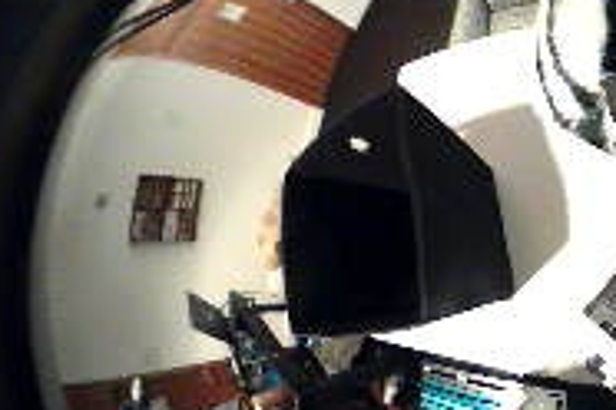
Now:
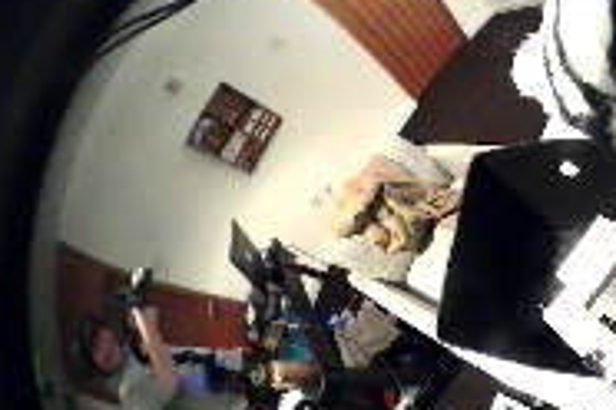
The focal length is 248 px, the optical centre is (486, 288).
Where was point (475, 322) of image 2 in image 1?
[329, 308]
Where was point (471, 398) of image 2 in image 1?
hidden
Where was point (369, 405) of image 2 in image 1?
[366, 404]
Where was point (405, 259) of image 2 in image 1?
hidden
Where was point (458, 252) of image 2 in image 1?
moved
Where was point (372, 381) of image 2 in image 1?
[340, 384]
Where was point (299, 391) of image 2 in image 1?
out of view
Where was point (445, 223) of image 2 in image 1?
hidden
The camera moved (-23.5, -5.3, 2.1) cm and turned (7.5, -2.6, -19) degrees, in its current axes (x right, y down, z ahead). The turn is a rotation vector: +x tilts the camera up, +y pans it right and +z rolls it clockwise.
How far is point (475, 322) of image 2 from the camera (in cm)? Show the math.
In image 1: (329, 308)
Lens distortion: too large to triangulate
Depth by eye: about 36.5 cm
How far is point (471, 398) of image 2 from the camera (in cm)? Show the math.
In image 1: hidden, so can't triangulate
Depth by eye: about 131.3 cm
